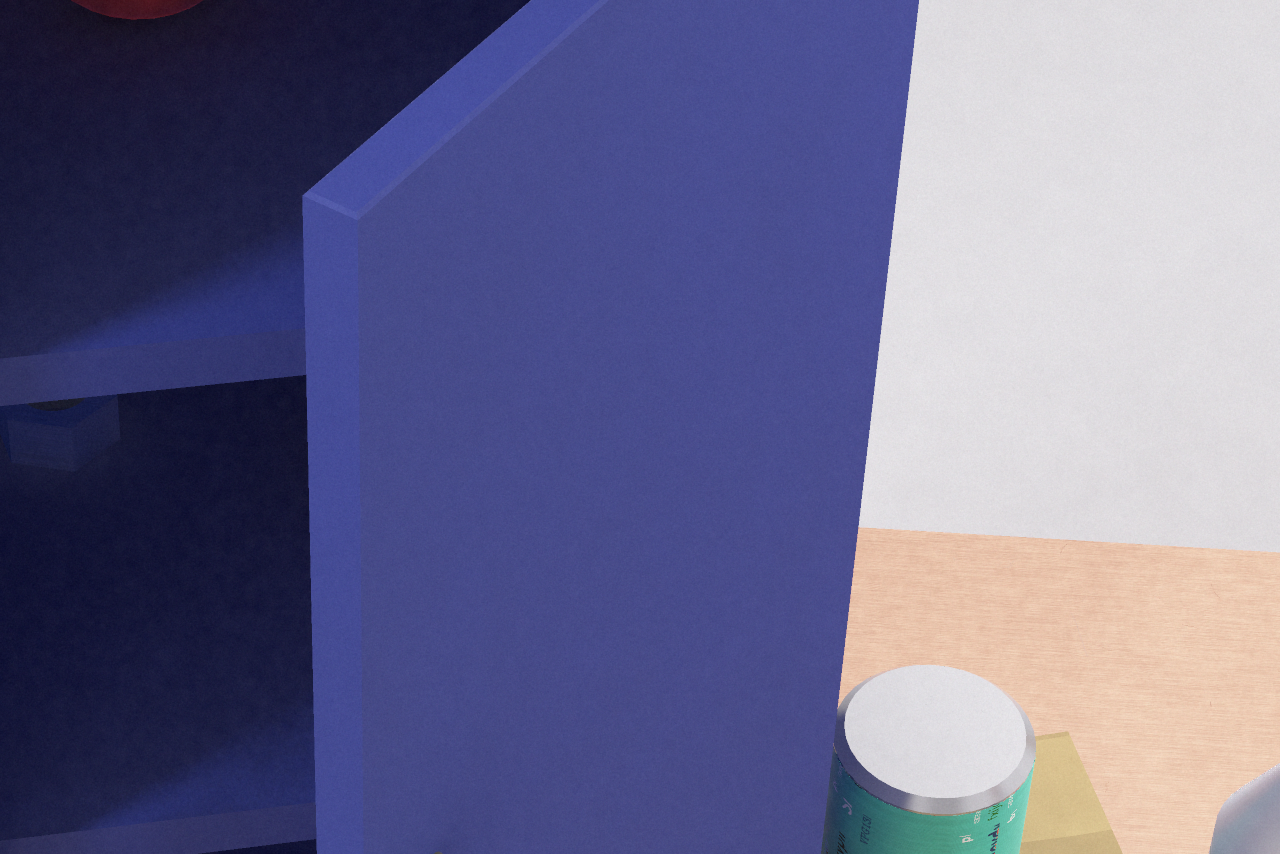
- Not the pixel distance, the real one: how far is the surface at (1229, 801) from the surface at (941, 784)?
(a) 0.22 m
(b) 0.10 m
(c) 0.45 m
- (b)
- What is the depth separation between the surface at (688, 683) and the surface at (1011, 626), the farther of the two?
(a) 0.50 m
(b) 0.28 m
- (a)
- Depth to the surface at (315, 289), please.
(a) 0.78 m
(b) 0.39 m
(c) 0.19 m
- (a)
